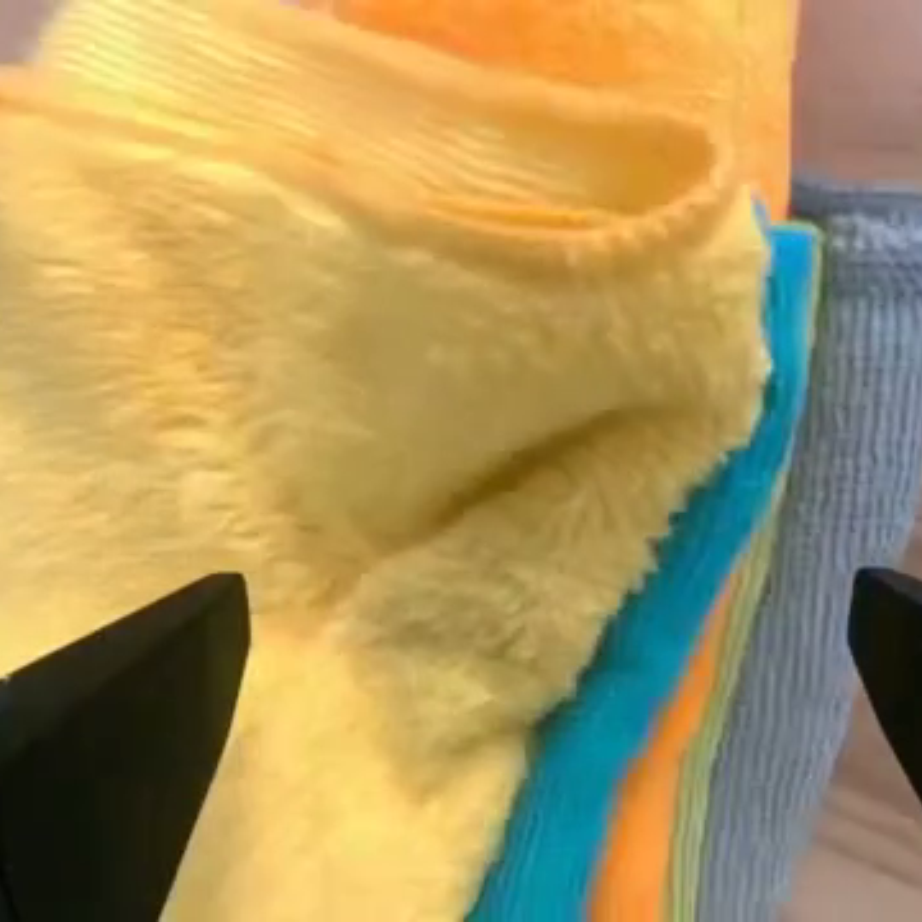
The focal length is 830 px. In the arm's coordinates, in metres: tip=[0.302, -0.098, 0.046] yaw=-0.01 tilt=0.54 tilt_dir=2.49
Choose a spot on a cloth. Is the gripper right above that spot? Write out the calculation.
Cloth: at (598, 728)
Going straight down, the gripper lands at: (613, 574)
Offset right in the image ≈ -0.005 m
Offset up in the image ≈ -0.028 m
Image right, in the arm's axes = (cos(yaw), sin(yaw)) = (cos(-0.01), sin(-0.01)) = (1.000, -0.010)
Image up, in the arm's axes = (-sin(yaw), cos(yaw)) = (0.010, 1.000)
Move = offset right × image right + offset up × image up = -0.005 × (1.000, -0.010) + (-0.028) × (0.010, 1.000) = (-0.005, -0.028) m
Target = tip + move = (0.302, -0.098) + (-0.005, -0.028) = (0.297, -0.126) m
Distance to move = √((-0.005)² + (-0.028)²) = 0.028 m
Lined up (within 0.02 m)? 0.028 ≥ 0.02, so no
